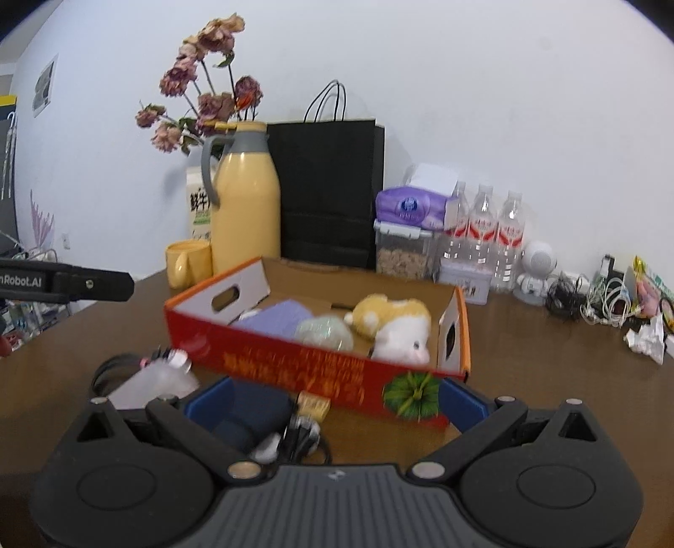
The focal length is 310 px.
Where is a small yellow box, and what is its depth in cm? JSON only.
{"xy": [314, 405], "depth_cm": 28.3}
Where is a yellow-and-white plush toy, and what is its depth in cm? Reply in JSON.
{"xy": [396, 325], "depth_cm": 35.3}
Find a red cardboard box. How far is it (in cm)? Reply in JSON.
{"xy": [295, 363], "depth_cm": 28.4}
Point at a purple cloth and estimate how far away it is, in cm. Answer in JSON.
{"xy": [278, 316], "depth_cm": 42.4}
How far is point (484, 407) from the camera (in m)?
0.094
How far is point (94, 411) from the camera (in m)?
0.067
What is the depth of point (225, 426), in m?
0.211
